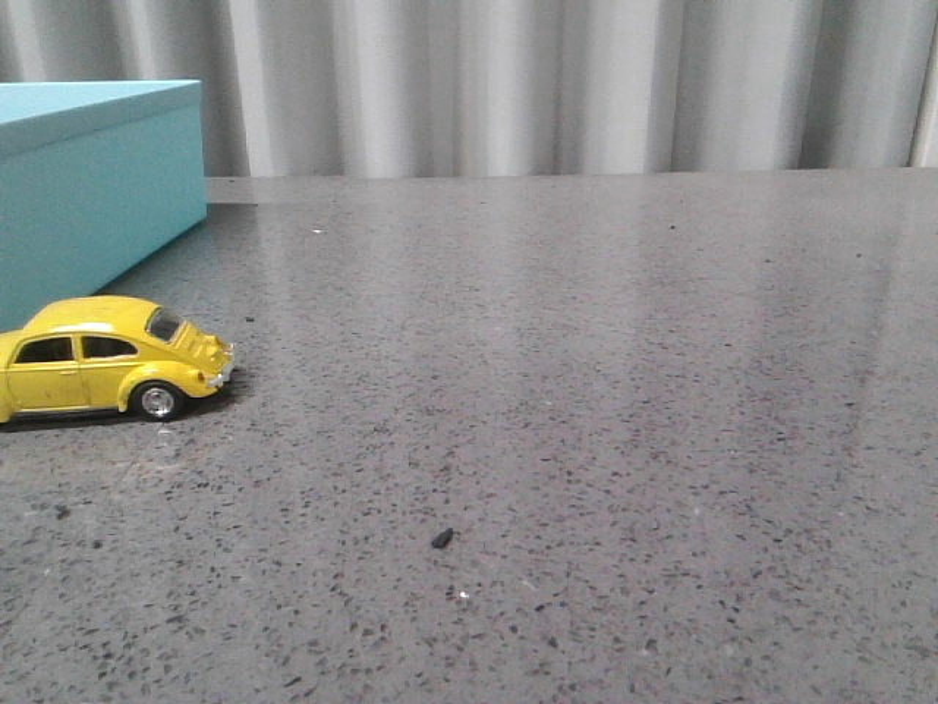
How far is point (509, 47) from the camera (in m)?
0.68
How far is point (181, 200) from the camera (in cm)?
51.7
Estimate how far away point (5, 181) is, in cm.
32.2
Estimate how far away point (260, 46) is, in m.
0.68
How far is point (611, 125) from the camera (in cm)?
71.6
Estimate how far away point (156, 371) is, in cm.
27.0
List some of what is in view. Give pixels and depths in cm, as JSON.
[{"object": "grey pleated curtain", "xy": [290, 87], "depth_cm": 71.8}]
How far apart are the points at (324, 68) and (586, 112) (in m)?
0.28
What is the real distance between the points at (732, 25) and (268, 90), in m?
0.46
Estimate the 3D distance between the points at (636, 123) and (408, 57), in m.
0.23
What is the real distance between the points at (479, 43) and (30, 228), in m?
0.50
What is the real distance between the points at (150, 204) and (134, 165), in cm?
3.4
